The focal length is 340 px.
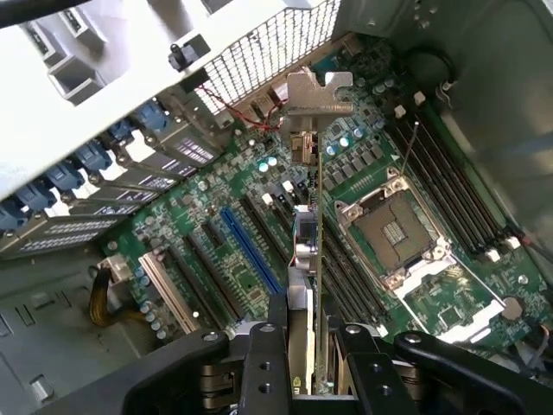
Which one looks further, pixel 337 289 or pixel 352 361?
pixel 337 289

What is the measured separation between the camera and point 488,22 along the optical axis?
7.59 inches

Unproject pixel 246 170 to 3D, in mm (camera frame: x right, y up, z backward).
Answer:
(-26, 37, -308)

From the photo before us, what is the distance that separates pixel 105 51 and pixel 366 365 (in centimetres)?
35.8

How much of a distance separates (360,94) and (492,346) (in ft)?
0.83

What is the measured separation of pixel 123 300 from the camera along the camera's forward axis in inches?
11.94

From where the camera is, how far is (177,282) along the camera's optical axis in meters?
0.31

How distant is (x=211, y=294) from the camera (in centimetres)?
30.9

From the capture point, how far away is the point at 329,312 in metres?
0.13

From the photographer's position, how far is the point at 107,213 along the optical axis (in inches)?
10.34

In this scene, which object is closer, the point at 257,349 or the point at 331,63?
the point at 257,349

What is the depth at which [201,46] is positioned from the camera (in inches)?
6.19

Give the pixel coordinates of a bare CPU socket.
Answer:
(392,228)

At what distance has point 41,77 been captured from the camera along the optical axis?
330mm

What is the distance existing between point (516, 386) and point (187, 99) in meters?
0.21

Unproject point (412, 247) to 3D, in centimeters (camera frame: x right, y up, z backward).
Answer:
(12.1, -3.2, -30.0)

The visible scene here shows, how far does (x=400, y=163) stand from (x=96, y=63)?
0.988ft

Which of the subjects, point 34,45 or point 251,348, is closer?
point 251,348

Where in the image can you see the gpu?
[315, 217]
